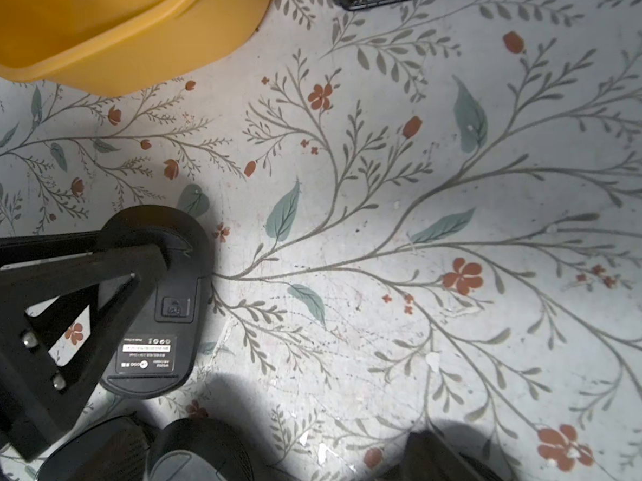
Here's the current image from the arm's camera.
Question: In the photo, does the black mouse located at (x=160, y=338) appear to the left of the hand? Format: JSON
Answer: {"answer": true}

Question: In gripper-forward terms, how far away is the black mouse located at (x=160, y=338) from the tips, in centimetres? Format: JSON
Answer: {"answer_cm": 8.8}

